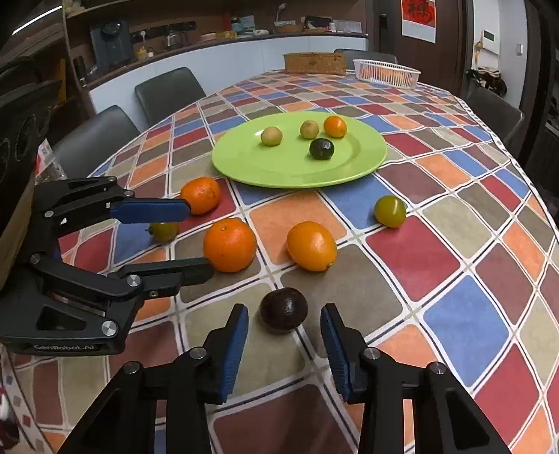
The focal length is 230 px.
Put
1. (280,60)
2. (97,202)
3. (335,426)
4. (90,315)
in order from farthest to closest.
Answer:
(280,60) > (97,202) > (335,426) > (90,315)

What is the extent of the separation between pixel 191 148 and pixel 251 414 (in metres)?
0.36

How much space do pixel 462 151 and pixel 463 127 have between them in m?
0.19

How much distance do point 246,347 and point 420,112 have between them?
1.887 feet

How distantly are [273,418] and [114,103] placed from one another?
117.9cm

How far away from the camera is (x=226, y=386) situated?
6.7 centimetres

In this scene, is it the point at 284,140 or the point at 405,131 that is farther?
the point at 405,131

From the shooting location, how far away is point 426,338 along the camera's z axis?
11.5cm

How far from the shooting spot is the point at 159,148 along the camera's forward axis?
0.38 meters

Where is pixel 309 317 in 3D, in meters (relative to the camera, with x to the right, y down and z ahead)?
(0.019, 0.058, 0.138)

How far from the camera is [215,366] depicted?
0.231ft

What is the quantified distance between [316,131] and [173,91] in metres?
1.02

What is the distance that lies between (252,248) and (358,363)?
108 mm

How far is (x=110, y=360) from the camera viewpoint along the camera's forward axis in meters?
0.12

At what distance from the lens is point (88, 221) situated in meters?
0.12

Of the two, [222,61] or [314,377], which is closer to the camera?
[314,377]

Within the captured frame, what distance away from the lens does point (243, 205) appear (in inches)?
8.75

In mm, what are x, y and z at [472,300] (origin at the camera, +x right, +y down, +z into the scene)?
(149, 52, 125)

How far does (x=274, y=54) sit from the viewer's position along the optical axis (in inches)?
63.49

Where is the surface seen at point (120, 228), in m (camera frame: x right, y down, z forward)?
(-0.187, -0.003, 0.227)

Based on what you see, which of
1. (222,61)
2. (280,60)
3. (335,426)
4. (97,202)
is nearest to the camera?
(335,426)

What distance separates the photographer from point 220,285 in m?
0.16

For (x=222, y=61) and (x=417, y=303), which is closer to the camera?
(x=417, y=303)
